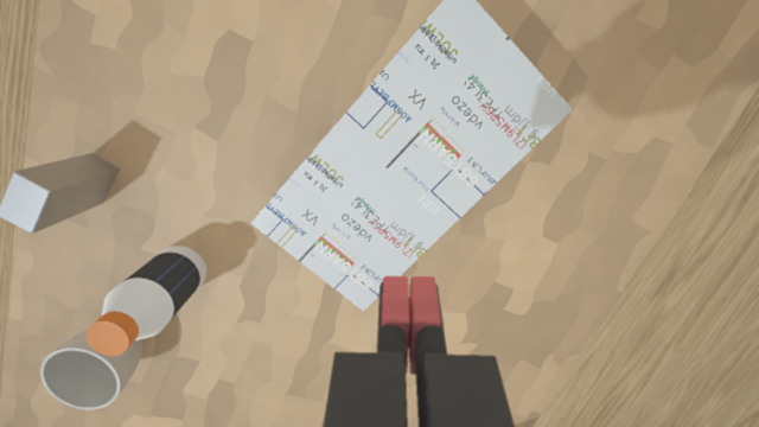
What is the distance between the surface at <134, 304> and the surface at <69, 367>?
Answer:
~17 centimeters
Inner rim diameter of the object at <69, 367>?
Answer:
~7 centimeters
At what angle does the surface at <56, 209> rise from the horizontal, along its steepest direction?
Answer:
~90 deg
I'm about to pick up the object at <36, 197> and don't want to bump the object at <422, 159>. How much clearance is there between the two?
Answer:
~14 centimeters
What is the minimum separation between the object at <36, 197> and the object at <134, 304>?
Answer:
~7 centimeters
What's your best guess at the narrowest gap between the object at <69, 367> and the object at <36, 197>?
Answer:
~12 centimeters
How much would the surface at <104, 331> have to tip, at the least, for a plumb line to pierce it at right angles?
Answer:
~0 deg
